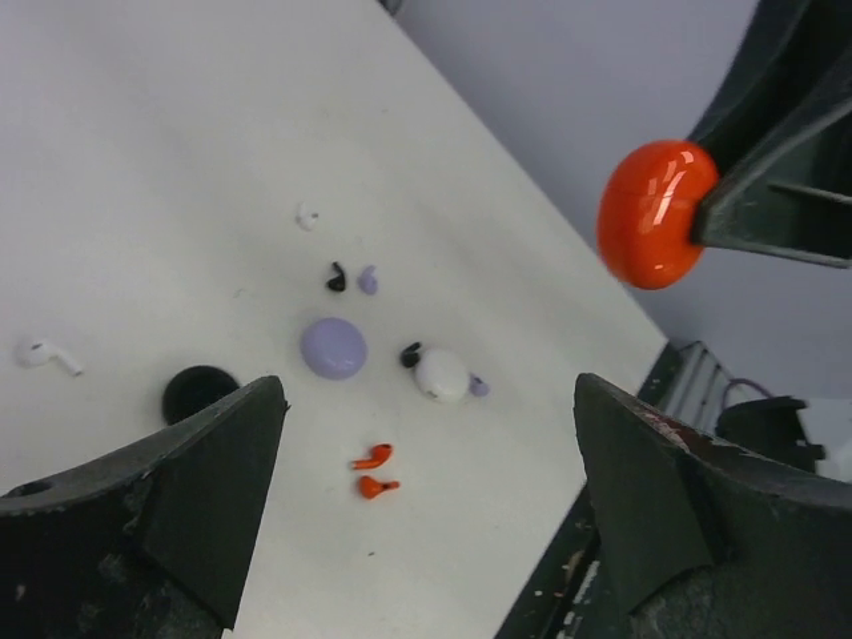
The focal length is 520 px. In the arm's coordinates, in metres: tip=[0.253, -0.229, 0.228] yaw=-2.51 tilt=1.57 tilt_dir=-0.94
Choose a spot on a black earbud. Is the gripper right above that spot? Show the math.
Black earbud: pixel (336, 285)
Where the gripper would land: (227, 560)
Gap right in the picture ≈ 0.034 m
Gap up in the picture ≈ 0.217 m
Picture right, in the arm's axes = (cos(yaw), sin(yaw)) = (cos(-2.51), sin(-2.51)) = (-0.807, -0.590)
Picture up, in the arm's axes = (-sin(yaw), cos(yaw)) = (0.590, -0.807)
Move = gap right × picture right + gap up × picture up = 0.034 × (-0.807, -0.590) + 0.217 × (0.590, -0.807) = (0.101, -0.195) m
New position = tip + move = (0.253, -0.229) + (0.101, -0.195) = (0.354, -0.424) m
Length of the move = √(0.101² + (-0.195)²) = 0.220 m
Lined up (within 0.02 m)? 0.220 ≥ 0.02, so no
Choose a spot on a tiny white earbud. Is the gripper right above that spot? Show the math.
Tiny white earbud: pixel (33, 353)
Where the gripper would land: (227, 560)
Gap right in the picture ≈ -0.131 m
Gap up in the picture ≈ 0.088 m
Picture right, in the arm's axes = (cos(yaw), sin(yaw)) = (cos(-2.51), sin(-2.51)) = (-0.807, -0.590)
Picture up, in the arm's axes = (-sin(yaw), cos(yaw)) = (0.590, -0.807)
Move = gap right × picture right + gap up × picture up = -0.131 × (-0.807, -0.590) + 0.088 × (0.590, -0.807) = (0.158, 0.006) m
New position = tip + move = (0.253, -0.229) + (0.158, 0.006) = (0.411, -0.223) m
Length of the move = √(0.158² + 0.006²) = 0.158 m
Lined up (within 0.02 m)? 0.158 ≥ 0.02, so no
